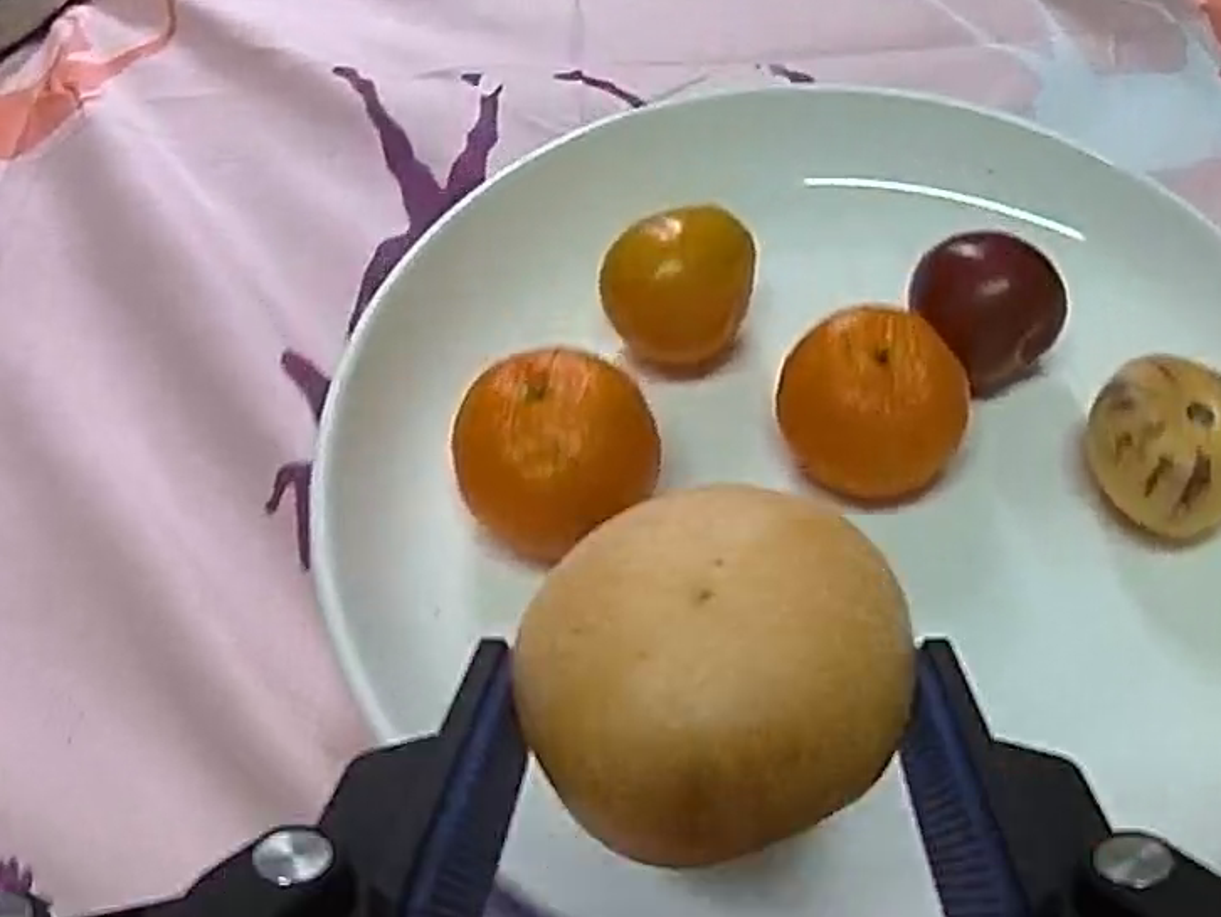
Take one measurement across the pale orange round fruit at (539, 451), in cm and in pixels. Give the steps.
Physical span ≈ 4.4 cm
Opposite edges: (467, 502), (634, 384)
Apparent span = sqrt((634 - 467)^2 + (502 - 384)^2) = 204 px
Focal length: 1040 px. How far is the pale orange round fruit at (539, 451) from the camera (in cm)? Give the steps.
Depth = focal length * physical span / apparent span = 1040 * 4.4 / 204 = 22.4 cm
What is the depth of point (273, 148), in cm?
34.3
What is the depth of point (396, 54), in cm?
37.7
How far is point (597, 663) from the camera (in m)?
0.10
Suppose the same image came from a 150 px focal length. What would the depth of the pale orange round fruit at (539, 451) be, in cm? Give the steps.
Depth = focal length * physical span / apparent span = 150 * 4.4 / 204 = 3.2 cm
